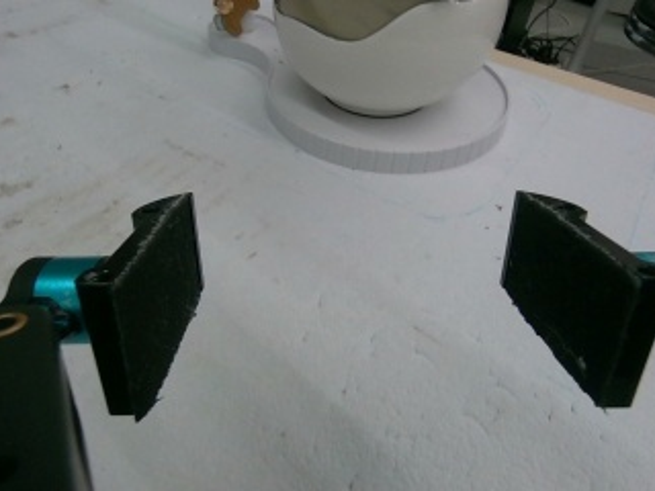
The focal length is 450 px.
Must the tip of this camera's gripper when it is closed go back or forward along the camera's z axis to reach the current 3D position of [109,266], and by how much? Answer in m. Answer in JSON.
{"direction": "back", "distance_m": 0.035}

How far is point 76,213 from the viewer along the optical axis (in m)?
0.23

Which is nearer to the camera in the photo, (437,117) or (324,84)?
(324,84)

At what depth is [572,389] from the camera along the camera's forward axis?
0.18 metres

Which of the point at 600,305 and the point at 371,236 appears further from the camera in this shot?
the point at 371,236

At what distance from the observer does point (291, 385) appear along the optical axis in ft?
0.56

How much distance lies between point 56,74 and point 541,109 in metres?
0.36

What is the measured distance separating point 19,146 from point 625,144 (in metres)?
0.39

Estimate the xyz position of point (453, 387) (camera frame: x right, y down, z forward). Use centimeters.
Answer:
(4.9, 5.5, 17.4)

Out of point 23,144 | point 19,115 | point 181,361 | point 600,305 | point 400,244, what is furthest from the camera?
point 19,115

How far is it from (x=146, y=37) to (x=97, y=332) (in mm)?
385

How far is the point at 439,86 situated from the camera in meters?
0.25

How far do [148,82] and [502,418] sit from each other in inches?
12.49

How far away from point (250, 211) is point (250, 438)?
119 millimetres

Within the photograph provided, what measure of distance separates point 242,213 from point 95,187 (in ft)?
0.29

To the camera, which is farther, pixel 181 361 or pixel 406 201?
pixel 406 201

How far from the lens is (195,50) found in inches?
14.52

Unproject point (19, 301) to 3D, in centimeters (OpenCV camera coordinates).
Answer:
(-5.5, 1.0, 7.8)

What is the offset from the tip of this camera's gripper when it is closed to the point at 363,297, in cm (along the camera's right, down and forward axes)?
(1.0, 1.7, 9.0)

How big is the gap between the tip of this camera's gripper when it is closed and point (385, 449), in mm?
81

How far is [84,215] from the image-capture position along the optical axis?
0.23m

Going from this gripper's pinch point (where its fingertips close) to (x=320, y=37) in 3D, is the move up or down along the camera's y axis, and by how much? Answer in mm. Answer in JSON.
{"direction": "up", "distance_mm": 115}

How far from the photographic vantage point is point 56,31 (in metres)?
0.39

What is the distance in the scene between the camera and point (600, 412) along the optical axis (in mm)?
170

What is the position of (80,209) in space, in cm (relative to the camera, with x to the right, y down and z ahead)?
(-13.2, -1.9, 23.3)

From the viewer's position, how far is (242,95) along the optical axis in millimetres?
321

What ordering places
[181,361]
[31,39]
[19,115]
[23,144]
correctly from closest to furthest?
[181,361] → [23,144] → [19,115] → [31,39]
